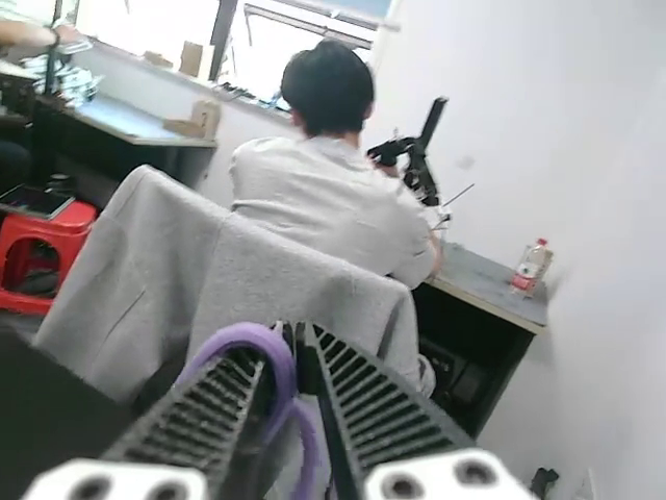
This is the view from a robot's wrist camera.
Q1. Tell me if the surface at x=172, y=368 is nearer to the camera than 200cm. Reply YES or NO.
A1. YES

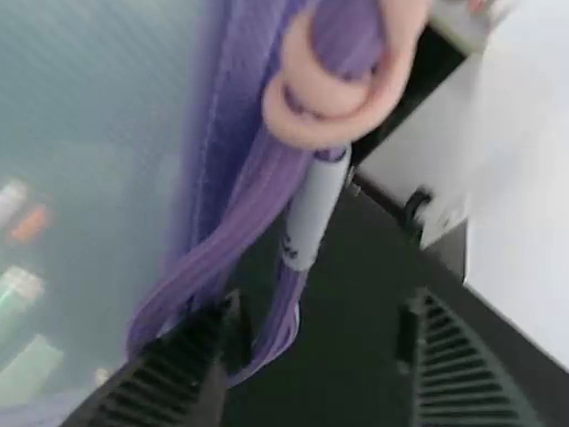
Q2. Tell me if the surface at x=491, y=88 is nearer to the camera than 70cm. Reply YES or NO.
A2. NO

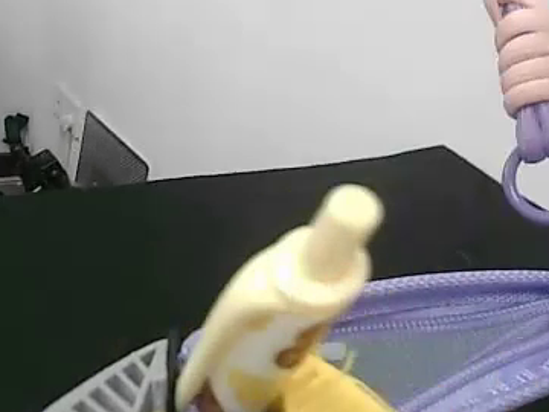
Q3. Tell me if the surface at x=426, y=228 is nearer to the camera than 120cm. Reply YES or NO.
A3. YES

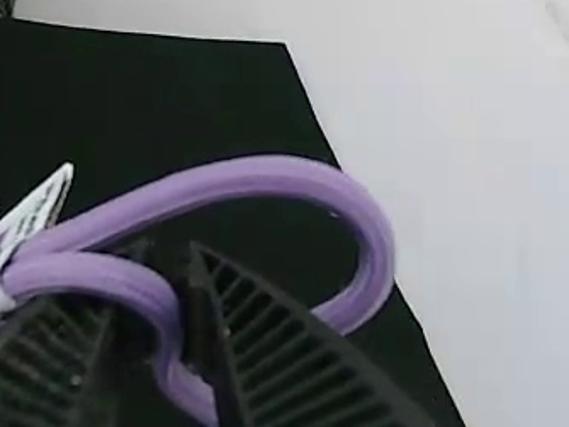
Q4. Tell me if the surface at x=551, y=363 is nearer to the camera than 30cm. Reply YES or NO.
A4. NO

